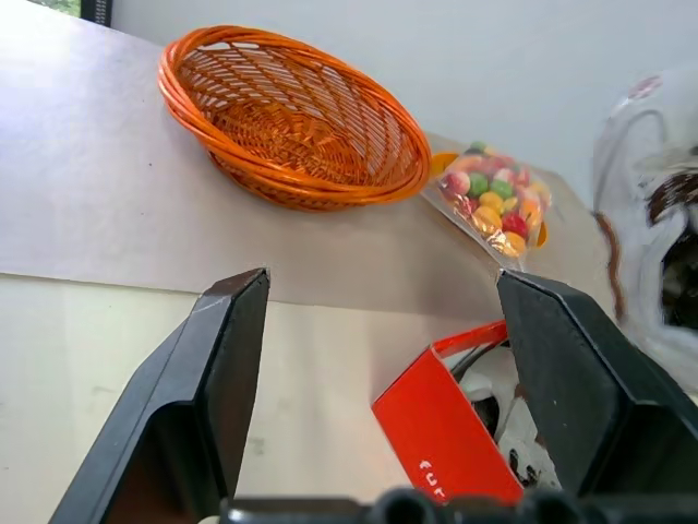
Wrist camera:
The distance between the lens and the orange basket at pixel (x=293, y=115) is 42.3 centimetres.
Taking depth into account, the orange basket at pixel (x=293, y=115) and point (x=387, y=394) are 28.9 centimetres apart.
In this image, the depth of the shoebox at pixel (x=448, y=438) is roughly 22.4 centimetres.
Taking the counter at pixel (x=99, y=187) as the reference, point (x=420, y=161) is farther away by 11.3 centimetres.
